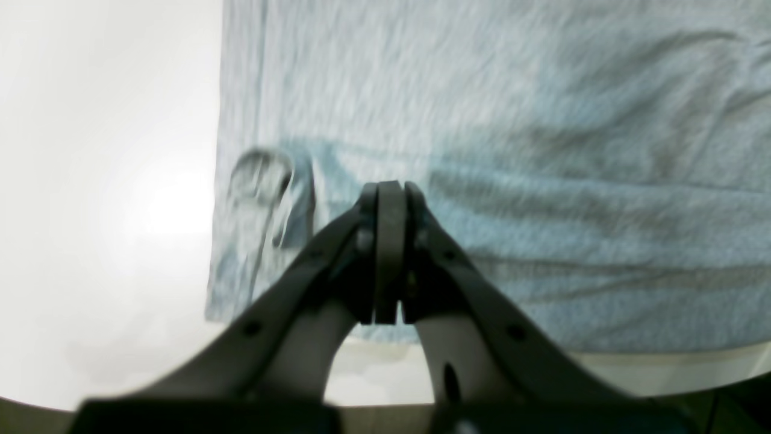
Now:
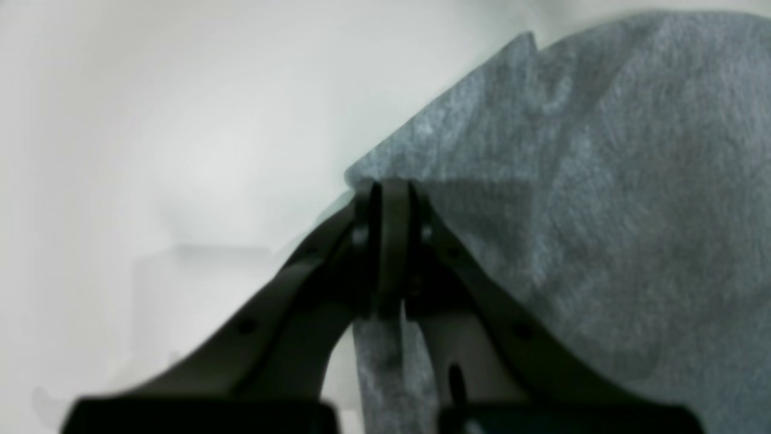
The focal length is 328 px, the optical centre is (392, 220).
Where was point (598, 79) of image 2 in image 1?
out of view
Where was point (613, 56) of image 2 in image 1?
out of view
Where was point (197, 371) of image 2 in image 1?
on the gripper
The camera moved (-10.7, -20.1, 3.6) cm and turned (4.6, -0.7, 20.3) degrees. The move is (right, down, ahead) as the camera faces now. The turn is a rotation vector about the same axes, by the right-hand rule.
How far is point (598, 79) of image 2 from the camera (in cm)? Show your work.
In image 1: out of view, so can't triangulate
Depth by eye ≈ 12.2 cm
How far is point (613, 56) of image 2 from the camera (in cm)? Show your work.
In image 1: out of view, so can't triangulate
Depth by eye ≈ 12.1 cm
